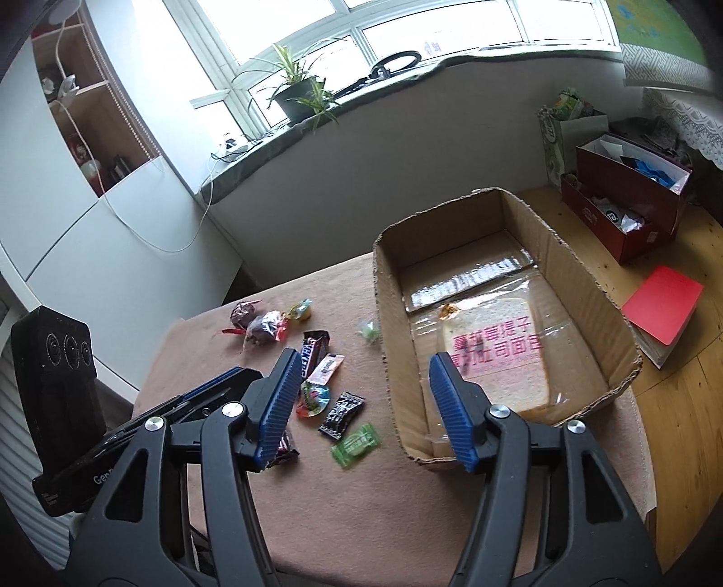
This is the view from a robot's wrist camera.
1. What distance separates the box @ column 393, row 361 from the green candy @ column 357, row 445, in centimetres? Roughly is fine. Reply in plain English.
9cm
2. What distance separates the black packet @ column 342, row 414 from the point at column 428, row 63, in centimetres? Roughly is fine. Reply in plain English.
136cm
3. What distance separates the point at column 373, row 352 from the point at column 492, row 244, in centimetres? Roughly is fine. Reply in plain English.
19cm
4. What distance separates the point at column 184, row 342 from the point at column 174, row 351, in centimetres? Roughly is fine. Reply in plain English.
4cm
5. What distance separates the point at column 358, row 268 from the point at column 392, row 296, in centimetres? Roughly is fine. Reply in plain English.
13cm
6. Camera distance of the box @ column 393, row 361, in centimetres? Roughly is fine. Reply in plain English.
Estimated at 21cm.
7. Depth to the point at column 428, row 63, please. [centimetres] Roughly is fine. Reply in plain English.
About 94cm from the camera.
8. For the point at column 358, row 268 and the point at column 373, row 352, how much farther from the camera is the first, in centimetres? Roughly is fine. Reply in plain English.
I'd say 11cm.
